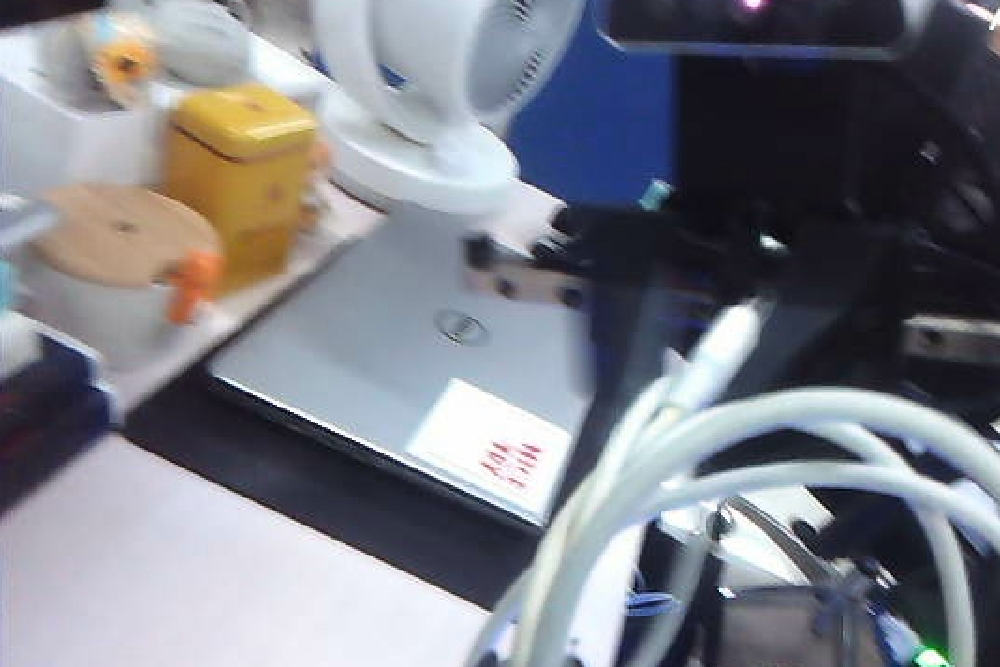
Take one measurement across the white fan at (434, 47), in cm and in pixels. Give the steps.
Physical span: about 23.5 cm
Edge pixels: (319, 47), (564, 47)
Span in pixels = 564 - 319 = 245 px
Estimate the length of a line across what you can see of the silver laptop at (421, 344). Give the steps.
Physical span: about 22.5 cm
Edge pixels: (304, 291), (581, 418)
Span in pixels = sqrt((581 - 304)^2 + (418 - 291)^2) = 305 px
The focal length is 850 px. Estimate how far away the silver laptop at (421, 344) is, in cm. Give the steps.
Depth = focal length * physical span / span in pixels = 850 * 22.5 / 305 = 62.7 cm
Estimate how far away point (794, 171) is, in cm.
23.8
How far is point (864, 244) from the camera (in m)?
0.21
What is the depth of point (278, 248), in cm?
64.4
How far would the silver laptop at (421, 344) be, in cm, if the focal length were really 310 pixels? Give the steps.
Depth = focal length * physical span / span in pixels = 310 * 22.5 / 305 = 22.9 cm
